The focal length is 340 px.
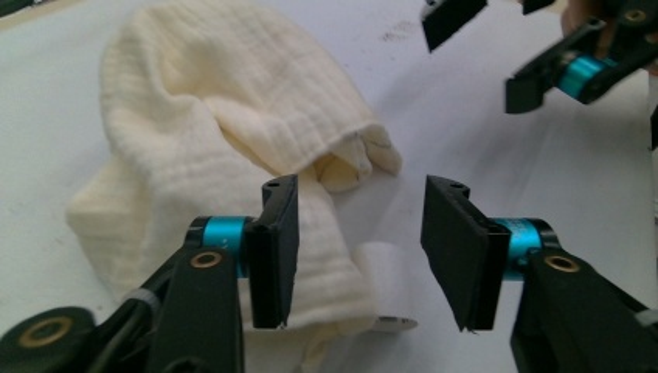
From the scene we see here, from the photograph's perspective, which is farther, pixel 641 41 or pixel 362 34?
pixel 362 34

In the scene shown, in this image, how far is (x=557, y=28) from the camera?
341 mm

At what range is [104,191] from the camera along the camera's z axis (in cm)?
13.1

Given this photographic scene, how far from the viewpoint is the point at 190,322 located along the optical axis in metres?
0.052

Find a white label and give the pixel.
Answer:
(380, 272)

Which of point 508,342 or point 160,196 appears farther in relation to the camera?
point 508,342

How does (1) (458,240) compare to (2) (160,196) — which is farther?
(2) (160,196)

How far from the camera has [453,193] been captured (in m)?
0.090

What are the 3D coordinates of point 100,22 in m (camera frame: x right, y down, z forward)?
(-0.218, -0.156, 0.317)

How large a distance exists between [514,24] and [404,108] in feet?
0.651

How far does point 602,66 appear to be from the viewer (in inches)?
6.28

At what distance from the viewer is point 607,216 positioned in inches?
7.59

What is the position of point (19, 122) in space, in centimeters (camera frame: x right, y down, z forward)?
(-20.8, -4.3, 22.5)

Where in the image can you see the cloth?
[235, 140]

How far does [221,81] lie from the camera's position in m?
0.172

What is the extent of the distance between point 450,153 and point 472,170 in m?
0.018

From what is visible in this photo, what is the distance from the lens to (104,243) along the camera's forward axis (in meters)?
0.128

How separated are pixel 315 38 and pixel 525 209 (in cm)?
22.9
